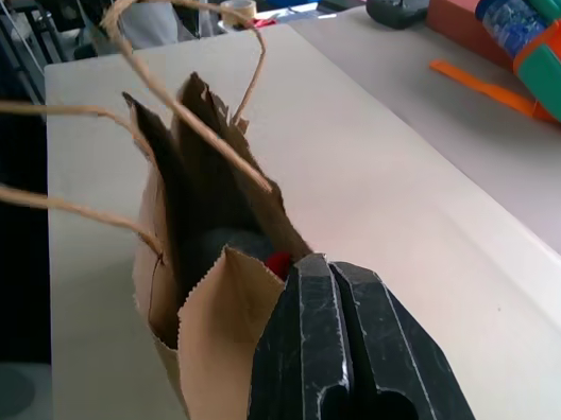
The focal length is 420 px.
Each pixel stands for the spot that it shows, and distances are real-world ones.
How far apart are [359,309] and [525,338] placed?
10.40 inches

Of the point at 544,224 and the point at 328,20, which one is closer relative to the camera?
the point at 544,224

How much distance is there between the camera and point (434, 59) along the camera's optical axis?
0.59 m

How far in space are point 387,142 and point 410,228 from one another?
0.423 ft

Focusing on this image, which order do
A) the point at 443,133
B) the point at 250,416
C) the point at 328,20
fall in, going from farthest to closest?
the point at 328,20, the point at 443,133, the point at 250,416

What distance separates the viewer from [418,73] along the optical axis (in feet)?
1.84

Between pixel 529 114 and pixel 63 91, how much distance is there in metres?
0.59

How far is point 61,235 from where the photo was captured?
1.235 ft

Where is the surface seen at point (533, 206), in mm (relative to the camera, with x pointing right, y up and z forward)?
(227, 3, 364)

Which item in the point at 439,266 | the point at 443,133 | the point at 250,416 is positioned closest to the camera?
the point at 250,416

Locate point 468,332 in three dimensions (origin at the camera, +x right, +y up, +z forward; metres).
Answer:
(0.130, -0.085, 0.280)

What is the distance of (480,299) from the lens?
0.30m

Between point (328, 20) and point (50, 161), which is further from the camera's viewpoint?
point (328, 20)

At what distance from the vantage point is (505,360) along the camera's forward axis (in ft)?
0.86

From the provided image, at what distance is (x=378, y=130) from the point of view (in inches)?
18.36

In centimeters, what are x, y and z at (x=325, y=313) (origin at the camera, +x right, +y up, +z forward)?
(0.7, -1.7, 6.8)

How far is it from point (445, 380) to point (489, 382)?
0.781 feet

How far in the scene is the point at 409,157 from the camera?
1.401ft

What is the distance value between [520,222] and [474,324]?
0.12m

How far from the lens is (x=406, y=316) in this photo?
0.07 meters

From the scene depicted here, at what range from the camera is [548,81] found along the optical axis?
425 millimetres

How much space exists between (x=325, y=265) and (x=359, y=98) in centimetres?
47.5

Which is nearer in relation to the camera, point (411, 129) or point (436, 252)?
point (436, 252)
